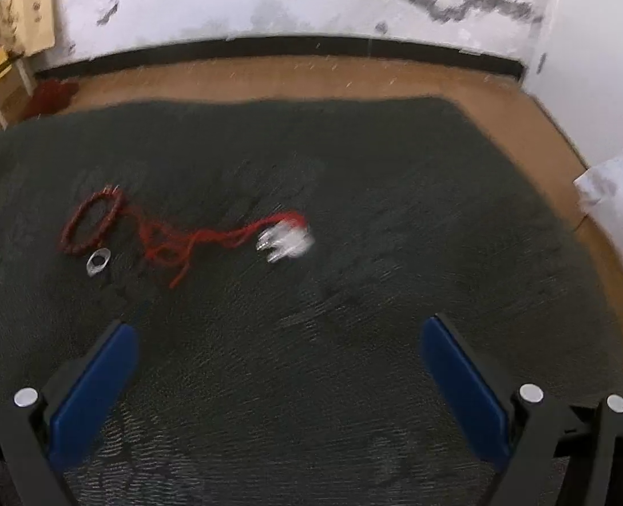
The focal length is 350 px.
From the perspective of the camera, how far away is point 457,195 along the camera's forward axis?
0.301 m

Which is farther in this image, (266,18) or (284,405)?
(266,18)

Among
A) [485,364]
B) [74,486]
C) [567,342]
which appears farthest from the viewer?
[567,342]

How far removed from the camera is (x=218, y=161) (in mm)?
315

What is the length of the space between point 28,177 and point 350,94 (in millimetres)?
1154

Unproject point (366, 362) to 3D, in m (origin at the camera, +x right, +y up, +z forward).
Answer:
(0.036, -0.070, 0.215)

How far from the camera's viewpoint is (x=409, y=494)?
6.51 inches

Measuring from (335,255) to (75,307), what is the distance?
8.01 inches

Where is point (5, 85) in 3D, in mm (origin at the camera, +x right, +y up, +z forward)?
(-1287, 688, 927)

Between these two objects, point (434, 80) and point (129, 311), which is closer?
point (129, 311)

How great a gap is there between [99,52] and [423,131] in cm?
166.6

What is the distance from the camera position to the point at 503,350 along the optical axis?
0.217m

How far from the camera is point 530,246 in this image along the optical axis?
270mm

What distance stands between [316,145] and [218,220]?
0.126 m

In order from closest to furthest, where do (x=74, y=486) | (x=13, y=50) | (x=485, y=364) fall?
(x=485, y=364) < (x=74, y=486) < (x=13, y=50)

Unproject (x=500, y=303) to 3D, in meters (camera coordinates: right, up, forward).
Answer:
(0.145, -0.040, 0.240)

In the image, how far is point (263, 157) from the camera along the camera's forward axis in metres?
0.319

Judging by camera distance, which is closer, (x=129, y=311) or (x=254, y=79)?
(x=129, y=311)

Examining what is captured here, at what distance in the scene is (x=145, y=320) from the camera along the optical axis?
0.223 m

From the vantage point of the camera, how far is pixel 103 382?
0.082 metres

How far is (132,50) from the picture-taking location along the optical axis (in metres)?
1.274

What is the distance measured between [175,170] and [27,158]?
0.739ft

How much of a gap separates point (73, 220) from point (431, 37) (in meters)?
1.595
